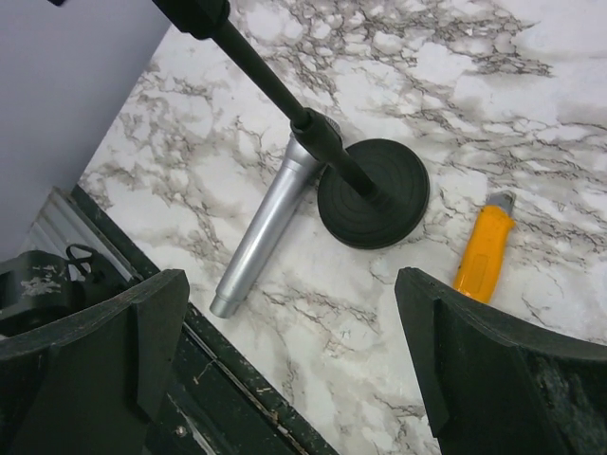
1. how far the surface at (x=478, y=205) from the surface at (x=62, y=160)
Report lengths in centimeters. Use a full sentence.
From the surface at (x=478, y=205) to the surface at (x=62, y=160) it is 64.4 centimeters.
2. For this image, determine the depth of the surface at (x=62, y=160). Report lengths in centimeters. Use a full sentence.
The surface at (x=62, y=160) is at a depth of 62.2 centimeters.
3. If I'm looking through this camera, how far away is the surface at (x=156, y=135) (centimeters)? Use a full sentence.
The depth at the surface at (x=156, y=135) is 54.7 centimeters.
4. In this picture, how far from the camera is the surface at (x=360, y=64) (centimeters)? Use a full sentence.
The depth of the surface at (x=360, y=64) is 41.1 centimeters.
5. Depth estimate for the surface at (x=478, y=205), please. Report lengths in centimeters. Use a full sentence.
The surface at (x=478, y=205) sits 32.0 centimeters from the camera.
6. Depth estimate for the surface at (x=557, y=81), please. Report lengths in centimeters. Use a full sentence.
The distance from the camera to the surface at (x=557, y=81) is 31.5 centimeters.
